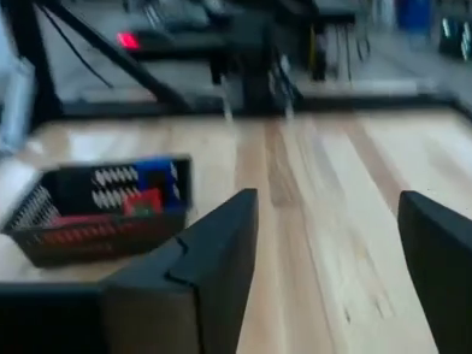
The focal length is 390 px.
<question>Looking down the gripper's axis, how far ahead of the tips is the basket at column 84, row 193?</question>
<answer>About 26.1 centimetres.</answer>
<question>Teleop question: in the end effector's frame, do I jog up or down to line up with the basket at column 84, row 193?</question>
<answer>Down.</answer>
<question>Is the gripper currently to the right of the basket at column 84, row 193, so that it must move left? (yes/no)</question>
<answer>Yes.</answer>
